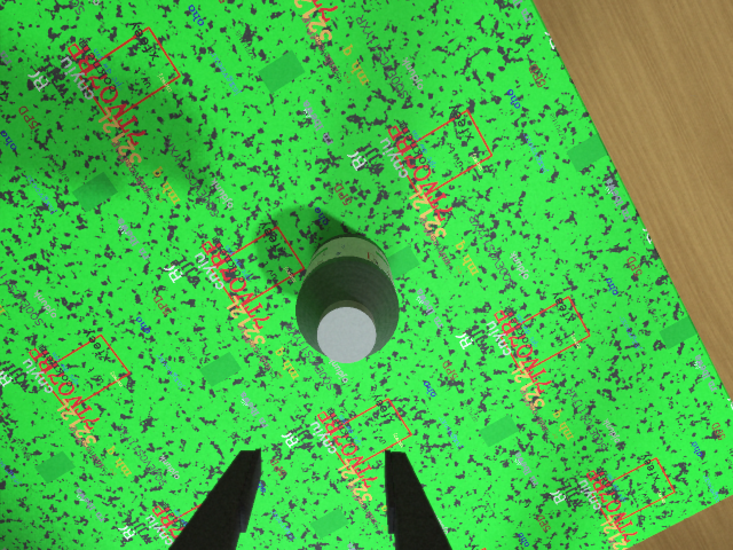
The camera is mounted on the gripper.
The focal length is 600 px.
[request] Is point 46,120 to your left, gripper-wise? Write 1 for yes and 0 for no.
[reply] 1
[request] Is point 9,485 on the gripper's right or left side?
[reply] I'm going with left.
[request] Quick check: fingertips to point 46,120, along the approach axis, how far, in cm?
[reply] Something like 26.8 centimetres.
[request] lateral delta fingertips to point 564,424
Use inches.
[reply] Approximately 6.7 inches to the right.
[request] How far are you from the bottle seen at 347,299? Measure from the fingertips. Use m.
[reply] About 0.144 metres from the bottle seen at 347,299.
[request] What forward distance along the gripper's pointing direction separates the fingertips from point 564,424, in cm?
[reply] 26.0 centimetres from the fingertips.
